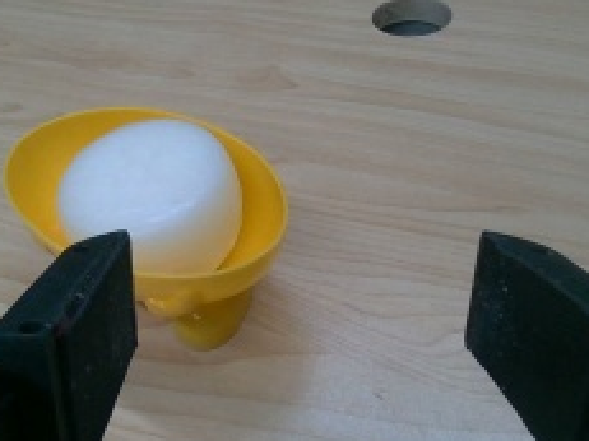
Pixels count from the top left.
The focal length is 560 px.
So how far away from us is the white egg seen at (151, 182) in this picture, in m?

About 0.193 m

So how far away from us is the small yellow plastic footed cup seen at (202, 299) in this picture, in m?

About 0.186 m

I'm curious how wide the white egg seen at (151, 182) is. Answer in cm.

About 6.5 cm

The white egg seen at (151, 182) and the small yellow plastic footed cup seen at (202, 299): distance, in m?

About 0.045 m

